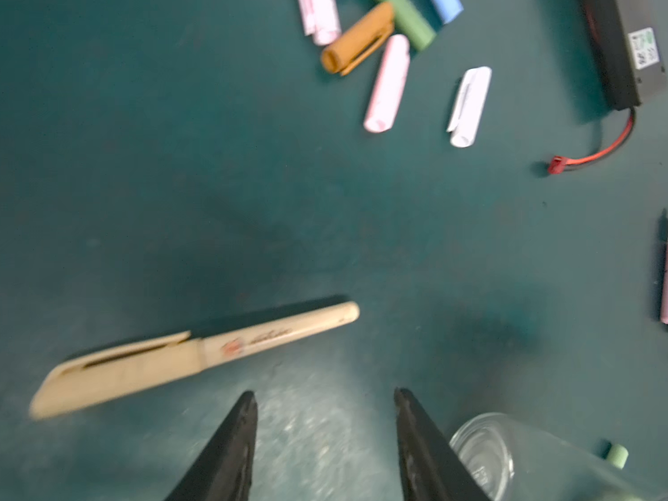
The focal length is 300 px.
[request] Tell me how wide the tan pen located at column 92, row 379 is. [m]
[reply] Approximately 0.02 m.
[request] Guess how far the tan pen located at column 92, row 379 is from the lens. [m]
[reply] Close to 0.12 m.
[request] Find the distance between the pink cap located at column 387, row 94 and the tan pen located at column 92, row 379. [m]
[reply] Just about 0.19 m.
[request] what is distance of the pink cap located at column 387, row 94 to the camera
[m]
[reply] I'd say 0.18 m.
